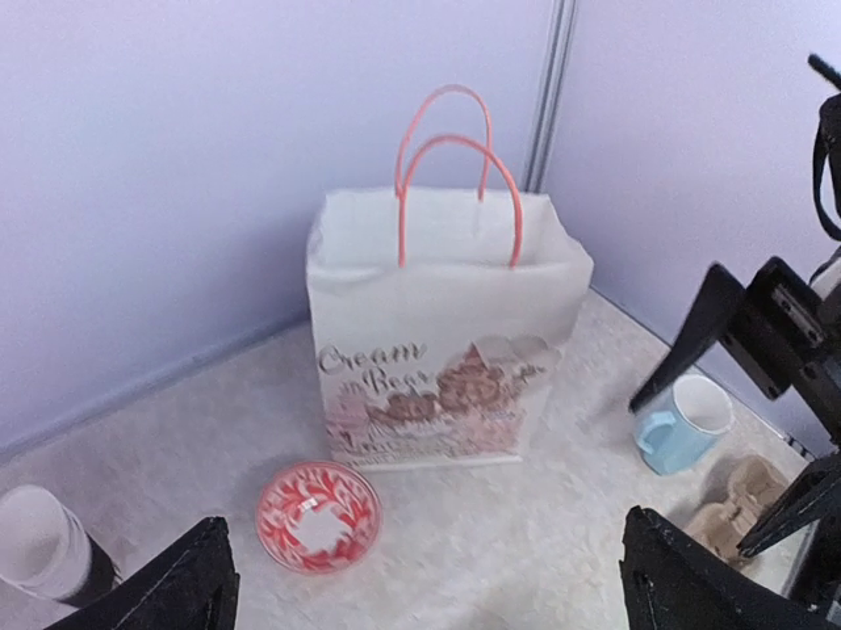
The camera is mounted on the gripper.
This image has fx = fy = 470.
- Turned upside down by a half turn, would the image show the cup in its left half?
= yes
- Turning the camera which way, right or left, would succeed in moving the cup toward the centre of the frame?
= right
